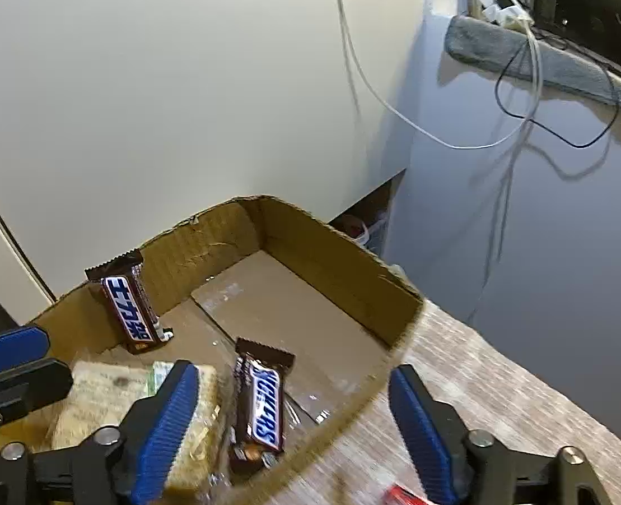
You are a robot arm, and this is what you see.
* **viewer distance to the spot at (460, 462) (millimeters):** 64
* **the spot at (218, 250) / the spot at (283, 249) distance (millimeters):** 55
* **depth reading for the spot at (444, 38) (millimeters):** 462
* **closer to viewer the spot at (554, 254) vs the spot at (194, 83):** spot at (194, 83)
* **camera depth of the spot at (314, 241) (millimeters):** 254
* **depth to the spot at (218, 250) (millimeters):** 277
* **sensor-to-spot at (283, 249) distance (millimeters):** 290
